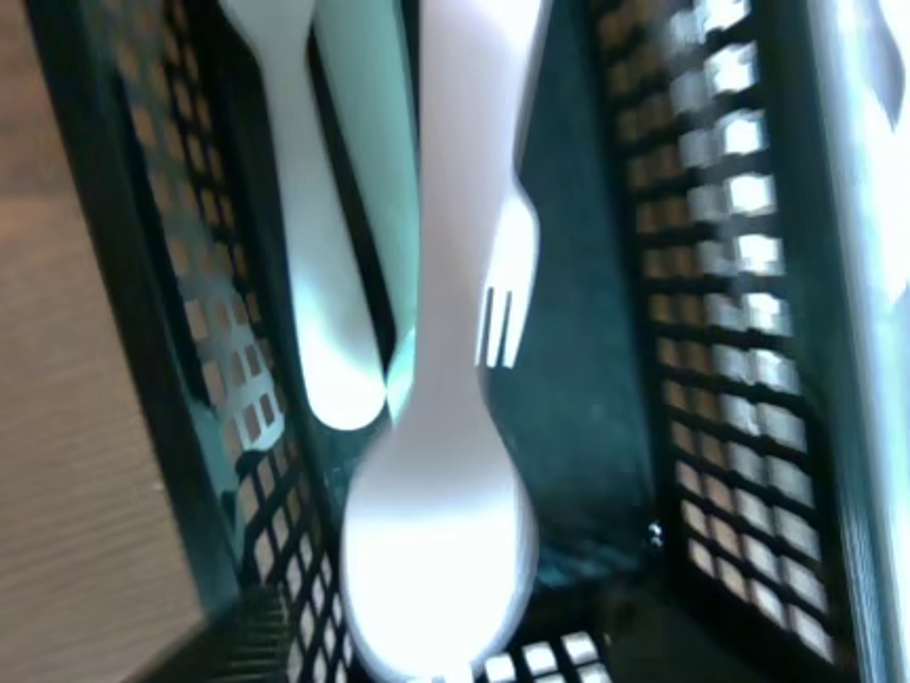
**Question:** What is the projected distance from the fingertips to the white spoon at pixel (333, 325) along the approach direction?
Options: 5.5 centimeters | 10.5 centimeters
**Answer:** 10.5 centimeters

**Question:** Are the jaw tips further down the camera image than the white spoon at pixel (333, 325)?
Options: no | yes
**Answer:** yes

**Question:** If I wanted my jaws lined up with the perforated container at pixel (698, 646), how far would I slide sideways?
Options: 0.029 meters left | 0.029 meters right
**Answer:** 0.029 meters right

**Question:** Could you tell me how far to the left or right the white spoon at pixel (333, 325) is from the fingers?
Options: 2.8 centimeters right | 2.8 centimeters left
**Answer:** 2.8 centimeters left

